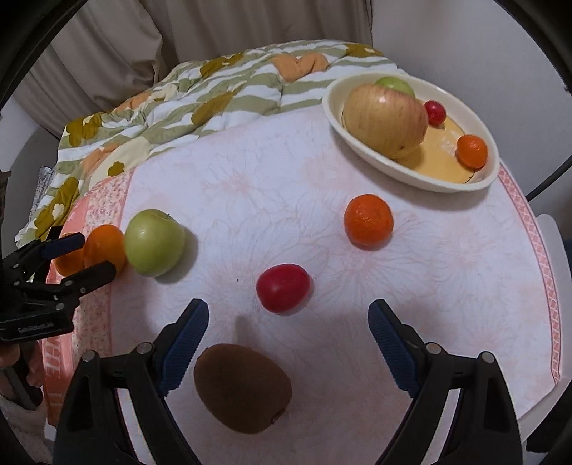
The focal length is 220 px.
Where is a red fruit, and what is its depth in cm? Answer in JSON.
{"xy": [282, 288], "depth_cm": 13.1}
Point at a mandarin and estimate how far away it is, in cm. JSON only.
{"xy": [368, 221], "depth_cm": 13.4}
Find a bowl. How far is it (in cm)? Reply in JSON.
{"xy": [411, 172], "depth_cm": 13.3}
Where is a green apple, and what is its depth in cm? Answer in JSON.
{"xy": [154, 242], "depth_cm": 13.7}
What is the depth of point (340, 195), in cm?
17.4
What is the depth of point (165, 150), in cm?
52.2
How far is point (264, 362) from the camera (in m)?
0.115
